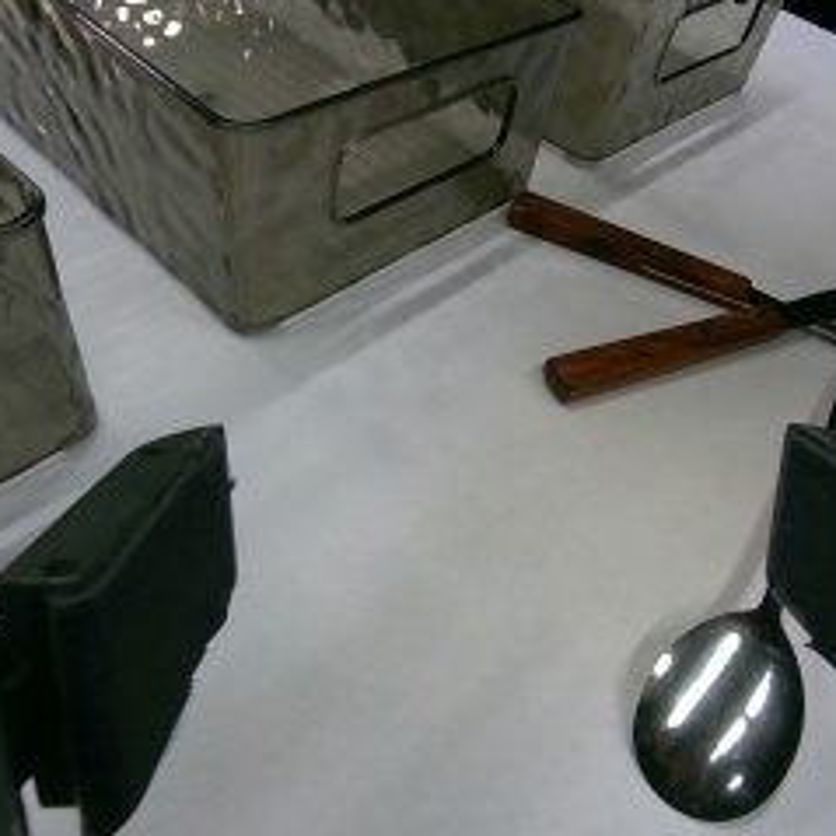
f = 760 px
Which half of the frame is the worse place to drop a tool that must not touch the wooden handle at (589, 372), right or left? Right
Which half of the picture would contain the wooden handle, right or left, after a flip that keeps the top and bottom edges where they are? Left
